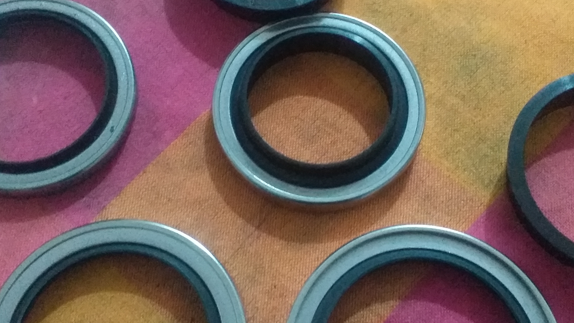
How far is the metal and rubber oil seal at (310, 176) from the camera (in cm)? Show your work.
Edges: (212, 109), (425, 109)
Real size ≈ 7.2 cm
Apparent size = 425 - 212 = 213 px
Focal length ≈ 780 px
Distance = focal length × real size / apparent size = 780 × 7.2 / 213 = 26.4 cm
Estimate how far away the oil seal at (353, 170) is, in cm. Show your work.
Edges: (212, 109), (425, 109)
Real size ≈ 7.2 cm
Apparent size = 425 - 212 = 213 px
Distance = focal length × real size / apparent size = 780 × 7.2 / 213 = 26.4 cm
